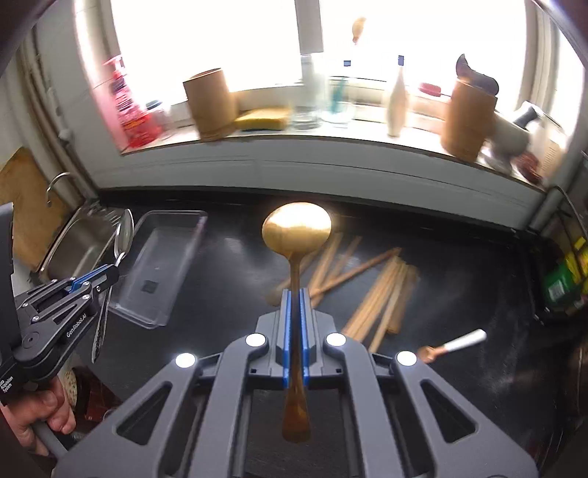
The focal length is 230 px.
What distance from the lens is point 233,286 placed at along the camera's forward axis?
39.3cm

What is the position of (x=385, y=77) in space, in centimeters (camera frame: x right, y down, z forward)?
(16.8, -30.5, 31.2)

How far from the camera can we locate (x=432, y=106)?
0.31 meters

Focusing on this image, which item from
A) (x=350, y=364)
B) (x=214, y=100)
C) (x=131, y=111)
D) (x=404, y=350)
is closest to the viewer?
(x=350, y=364)

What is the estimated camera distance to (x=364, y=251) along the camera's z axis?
0.41 metres

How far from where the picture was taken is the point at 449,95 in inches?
9.94

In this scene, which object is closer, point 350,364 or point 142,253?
point 350,364

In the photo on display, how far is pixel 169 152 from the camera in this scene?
45.5 cm

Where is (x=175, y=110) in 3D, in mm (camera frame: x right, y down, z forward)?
(-300, -330, 438)

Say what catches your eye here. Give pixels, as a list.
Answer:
- window (205, 40)

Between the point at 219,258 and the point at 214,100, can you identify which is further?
the point at 219,258

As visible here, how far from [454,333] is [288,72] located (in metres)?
0.58

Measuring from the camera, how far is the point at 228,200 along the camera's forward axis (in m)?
0.53

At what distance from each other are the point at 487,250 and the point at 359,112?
418 millimetres

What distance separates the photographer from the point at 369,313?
0.34 meters

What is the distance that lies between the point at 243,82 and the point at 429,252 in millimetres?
528

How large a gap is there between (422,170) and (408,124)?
10.1cm

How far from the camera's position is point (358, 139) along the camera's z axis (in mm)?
347
